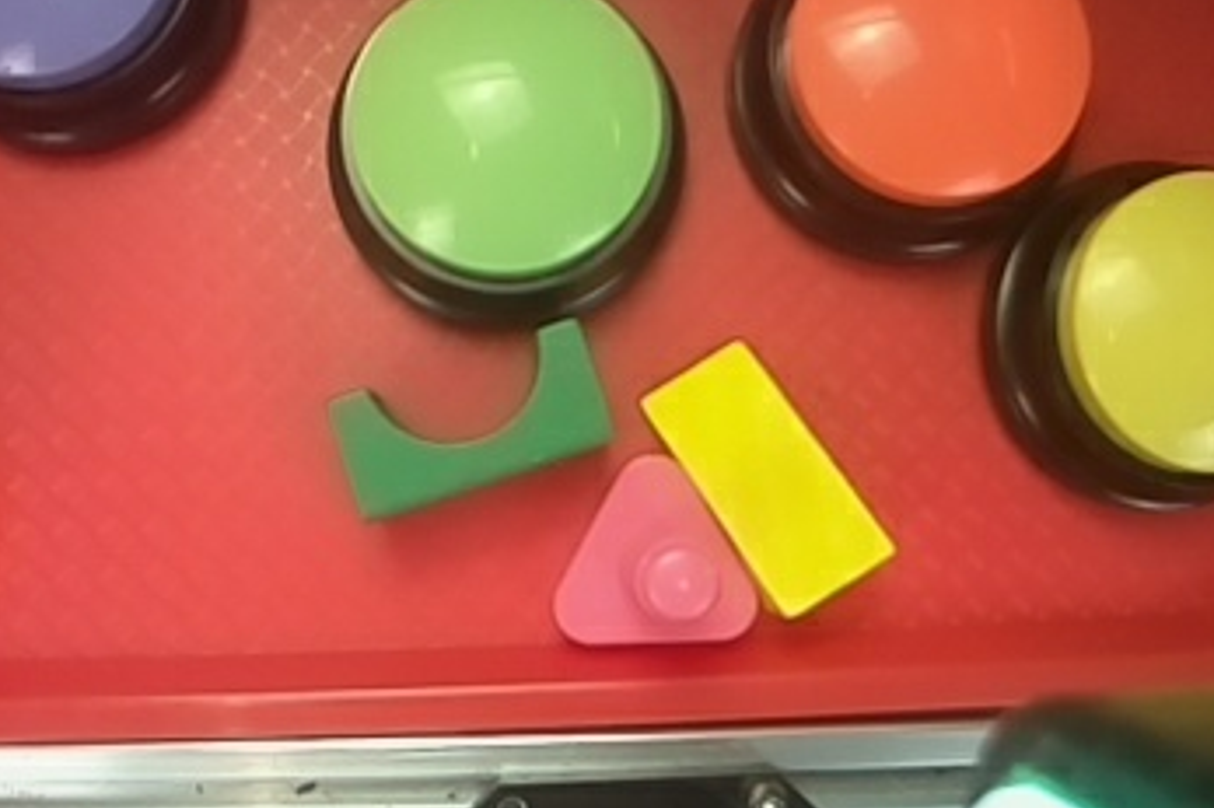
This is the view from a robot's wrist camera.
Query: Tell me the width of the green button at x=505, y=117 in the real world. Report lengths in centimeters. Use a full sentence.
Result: The true width of the green button at x=505, y=117 is 7.2 cm.
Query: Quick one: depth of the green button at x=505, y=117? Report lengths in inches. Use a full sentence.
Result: The z-distance from the camera to the green button at x=505, y=117 is 10.1 in.
